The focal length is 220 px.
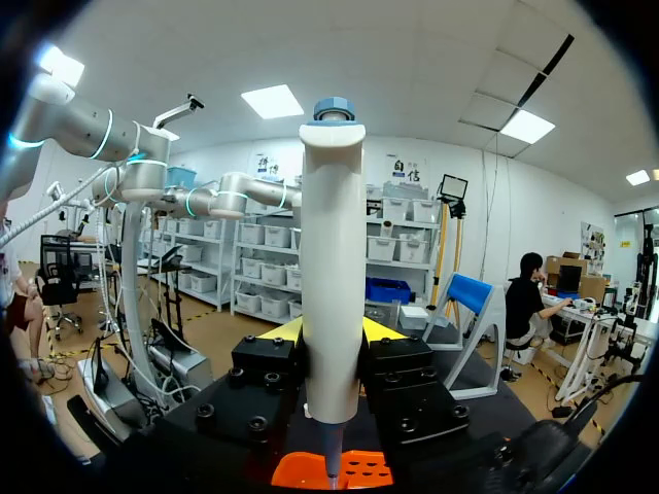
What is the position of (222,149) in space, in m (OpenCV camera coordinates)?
(-1.977, -1.618, 3.275)

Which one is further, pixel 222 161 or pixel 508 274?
pixel 222 161

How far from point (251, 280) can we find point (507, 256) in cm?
342.0

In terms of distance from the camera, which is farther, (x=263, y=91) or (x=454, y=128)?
(x=454, y=128)

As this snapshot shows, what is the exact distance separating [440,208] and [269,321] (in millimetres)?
2410

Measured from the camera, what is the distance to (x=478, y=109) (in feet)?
5.360

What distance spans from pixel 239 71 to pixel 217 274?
243.4cm

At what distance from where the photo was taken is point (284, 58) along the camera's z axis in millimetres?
1381

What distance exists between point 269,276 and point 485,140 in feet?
10.784

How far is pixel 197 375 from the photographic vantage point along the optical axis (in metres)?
0.858

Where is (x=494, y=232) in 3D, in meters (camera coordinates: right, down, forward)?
(2.204, -0.114, 2.383)

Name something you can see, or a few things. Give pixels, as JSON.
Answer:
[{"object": "pipette", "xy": [332, 256]}]

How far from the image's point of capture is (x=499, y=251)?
7.724 ft

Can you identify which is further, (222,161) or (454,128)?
(222,161)

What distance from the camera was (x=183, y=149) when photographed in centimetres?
341.4

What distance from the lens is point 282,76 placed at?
1.658 m

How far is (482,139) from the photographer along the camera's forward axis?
217.2 centimetres

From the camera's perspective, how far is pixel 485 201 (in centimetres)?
241.9
